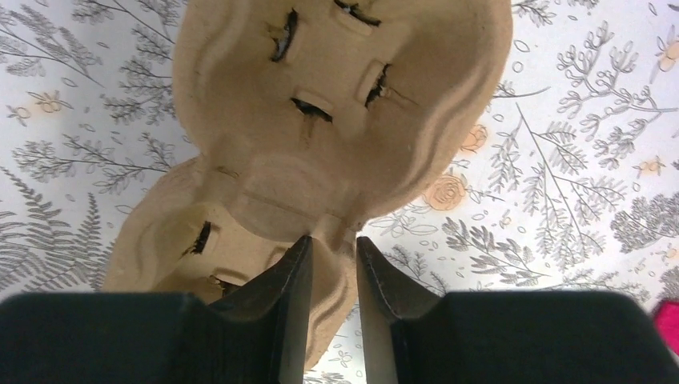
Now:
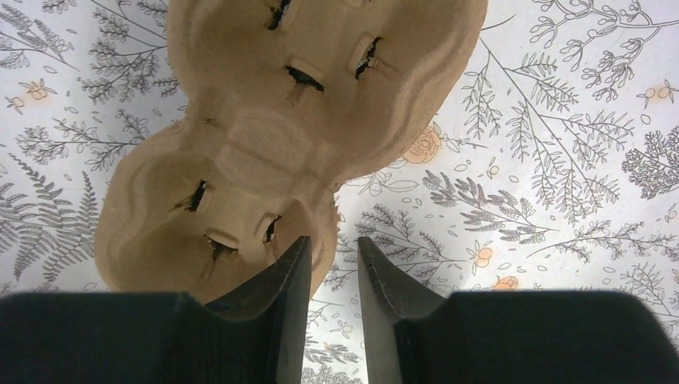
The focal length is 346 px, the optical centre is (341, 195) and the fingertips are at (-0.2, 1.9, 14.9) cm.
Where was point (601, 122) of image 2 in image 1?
[602, 187]
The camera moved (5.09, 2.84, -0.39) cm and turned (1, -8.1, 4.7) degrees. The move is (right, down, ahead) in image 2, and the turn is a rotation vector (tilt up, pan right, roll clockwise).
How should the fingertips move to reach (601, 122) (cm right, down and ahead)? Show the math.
In image 1: (602, 187)
Lens distortion: small
With the camera's turn undone = (602, 187) rotated by (-1, 8.1, -4.7) degrees = (687, 166)
Parallax in x = 687 - 601 = 86 px
Pixels from centre = 687 - 341 = 346 px
Depth = (focal length * move right - pixels from centre * move ahead) / parallax = (346 * 5.09 - 346 * (-0.39)) / 86 = (1761.14 - (-134.94)) / 86 = 1896.08 / 86 = 22.0 cm
Right of the camera ~ 16.8 cm
Down from the camera ~ -4.7 cm
Offset = (right, down, depth) - fingertips = (16.8, -4.7, 22.0) - (-0.2, 1.9, 14.9) = (17.0, -6.6, 7.1) cm
Between the fingers? no
